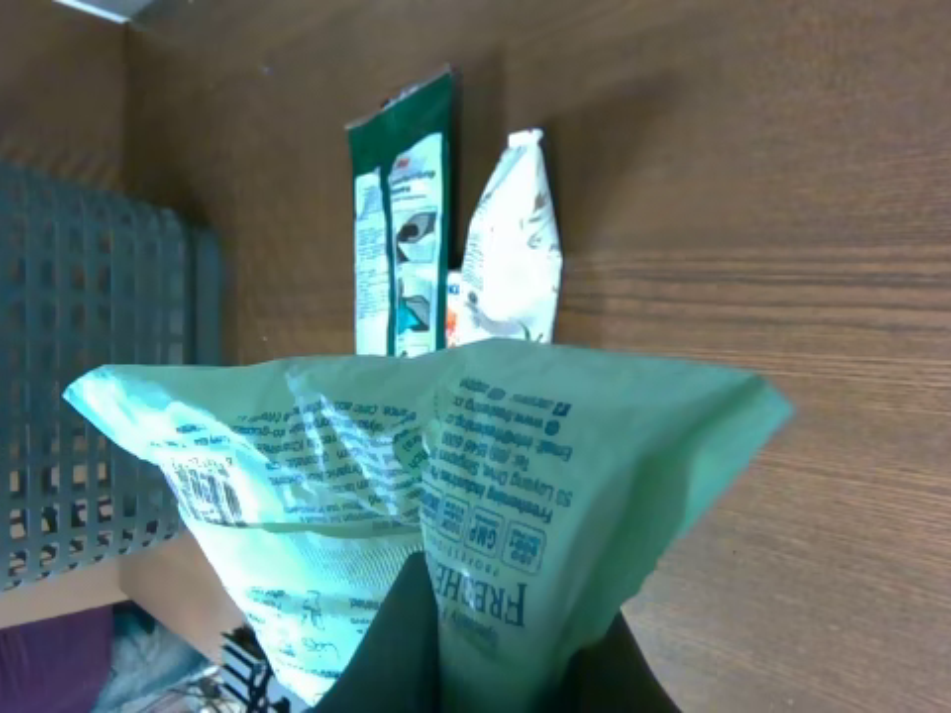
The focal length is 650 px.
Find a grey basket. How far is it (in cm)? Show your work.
Pixel: (38, 377)
Edges: (56, 179), (56, 573)
Apparent size = 573 - 179 = 394 px
True size ≈ 35.5 cm
Distance from the camera = focal length · true size / apparent size = 650 · 35.5 / 394 = 58.6 cm
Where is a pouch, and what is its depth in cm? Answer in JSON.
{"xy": [456, 466], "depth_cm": 7.8}
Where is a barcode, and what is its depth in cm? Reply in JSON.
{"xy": [209, 492], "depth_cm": 11.6}
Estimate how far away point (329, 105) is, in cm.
57.0
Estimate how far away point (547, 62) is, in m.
0.408
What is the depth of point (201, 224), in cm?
73.9
